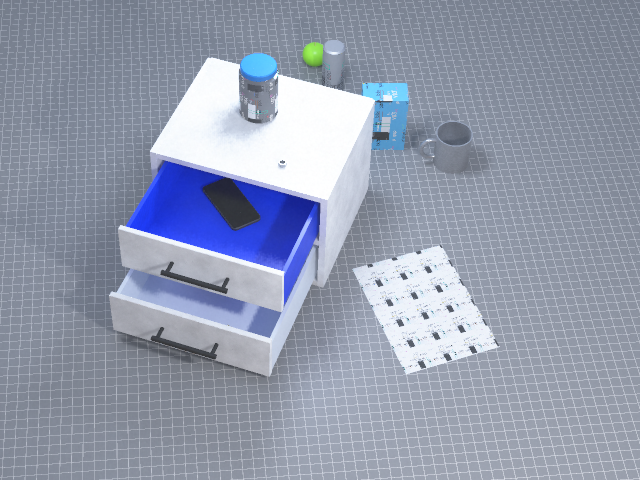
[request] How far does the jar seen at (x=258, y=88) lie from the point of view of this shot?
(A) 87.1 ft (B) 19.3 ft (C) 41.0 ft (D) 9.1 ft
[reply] D
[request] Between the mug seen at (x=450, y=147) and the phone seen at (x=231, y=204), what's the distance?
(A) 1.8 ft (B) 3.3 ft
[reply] A
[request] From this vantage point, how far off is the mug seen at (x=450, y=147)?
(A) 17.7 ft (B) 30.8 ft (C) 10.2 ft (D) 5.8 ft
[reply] C
